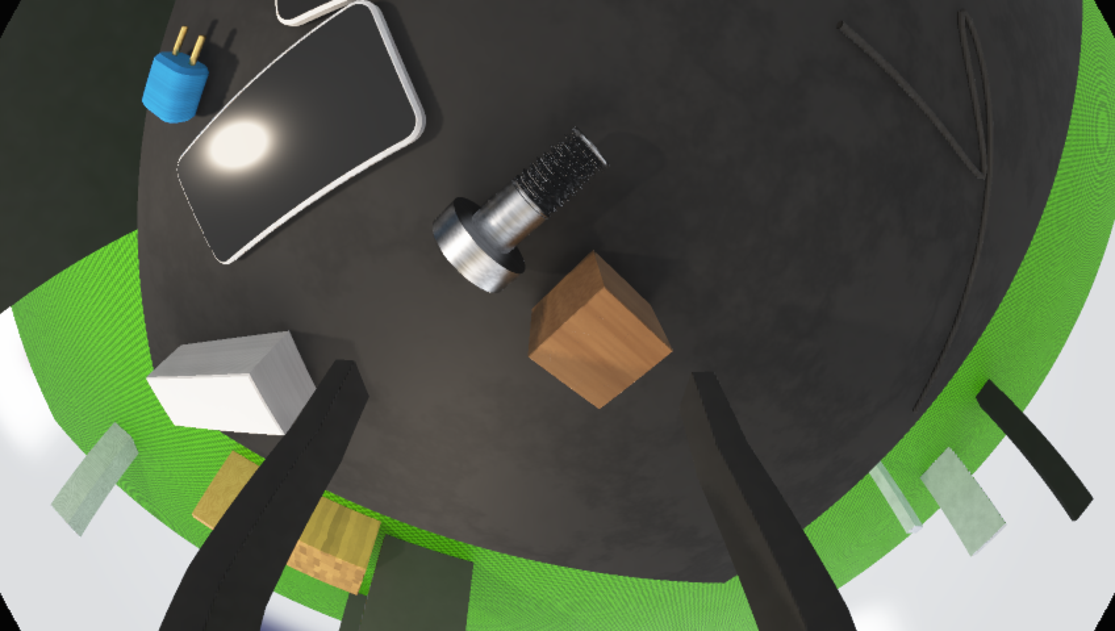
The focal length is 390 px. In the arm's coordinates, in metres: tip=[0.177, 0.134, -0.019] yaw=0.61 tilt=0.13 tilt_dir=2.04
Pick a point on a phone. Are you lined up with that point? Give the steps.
Phone: at (300, 130)
Spot straight below the gripper: (528, 299)
Error right in the image ≈ -0.098 m
Error up in the image ≈ 0.083 m
Image right, in the arm's axes = (cos(yaw), sin(yaw)) = (cos(0.61), sin(0.61)) = (0.820, 0.573)
Image up, in the arm's axes = (-sin(yaw), cos(yaw)) = (-0.573, 0.820)
Move = error right × image right + error up × image up = -0.098 × (0.820, 0.573) + 0.083 × (-0.573, 0.820) = (-0.128, 0.012) m
New position = tip + move = (0.177, 0.134) + (-0.128, 0.012) = (0.049, 0.146) m
Distance to move = √((-0.128)² + 0.012²) = 0.129 m
Lined up (within 0.02 m)? 0.129 ≥ 0.02, so no
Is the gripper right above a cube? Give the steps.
Cube: at (596, 333)
Spot straight below the gripper: (528, 299)
Error right in the image ≈ 0.027 m
Error up in the image ≈ 0.006 m, ignoring height (the point only appears below the landing spot because of the viewpoint)
Image right, in the arm's axes = (cos(yaw), sin(yaw)) = (cos(0.61), sin(0.61)) = (0.820, 0.573)
Image up, in the arm's axes = (-sin(yaw), cos(yaw)) = (-0.573, 0.820)
Move = error right × image right + error up × image up = 0.027 × (0.820, 0.573) + 0.006 × (-0.573, 0.820) = (0.019, 0.020) m
New position = tip + move = (0.177, 0.134) + (0.019, 0.020) = (0.196, 0.154) m
Distance to move = √(0.019² + 0.020²) = 0.028 m
Lined up (within 0.02 m)? 0.028 ≥ 0.02, so no
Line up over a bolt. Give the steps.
Bolt: at (512, 216)
Spot straight below the gripper: (528, 299)
Error right in the image ≈ -0.004 m
Error up in the image ≈ 0.045 m
Image right, in the arm's axes = (cos(yaw), sin(yaw)) = (cos(0.61), sin(0.61)) = (0.820, 0.573)
Image up, in the arm's axes = (-sin(yaw), cos(yaw)) = (-0.573, 0.820)
Move = error right × image right + error up × image up = -0.004 × (0.820, 0.573) + 0.045 × (-0.573, 0.820) = (-0.029, 0.035) m
New position = tip + move = (0.177, 0.134) + (-0.029, 0.035) = (0.148, 0.169) m
Distance to move = √((-0.029)² + 0.035²) = 0.045 m
Lined up already (within 0.02 m)? 0.045 ≥ 0.02, so no
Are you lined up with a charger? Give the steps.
Charger: at (189, 88)
Spot straight below the gripper: (528, 299)
Error right in the image ≈ -0.165 m
Error up in the image ≈ 0.119 m
Image right, in the arm's axes = (cos(yaw), sin(yaw)) = (cos(0.61), sin(0.61)) = (0.820, 0.573)
Image up, in the arm's axes = (-sin(yaw), cos(yaw)) = (-0.573, 0.820)
Move = error right × image right + error up × image up = -0.165 × (0.820, 0.573) + 0.119 × (-0.573, 0.820) = (-0.203, 0.003) m
New position = tip + move = (0.177, 0.134) + (-0.203, 0.003) = (-0.026, 0.137) m
Distance to move = √((-0.203)² + 0.003²) = 0.203 m
Lined up (within 0.02 m)? 0.203 ≥ 0.02, so no
